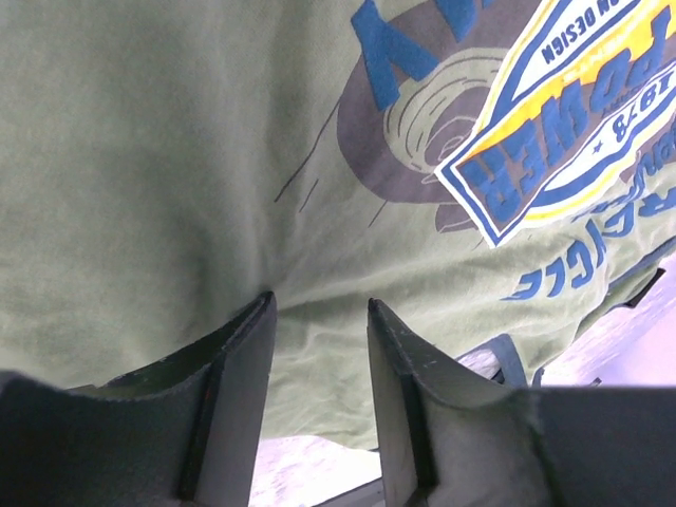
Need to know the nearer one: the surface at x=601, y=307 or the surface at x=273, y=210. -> the surface at x=273, y=210
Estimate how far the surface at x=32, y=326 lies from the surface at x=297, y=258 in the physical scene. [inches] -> 3.0 inches
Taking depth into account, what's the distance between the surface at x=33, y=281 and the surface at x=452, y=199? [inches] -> 5.3 inches
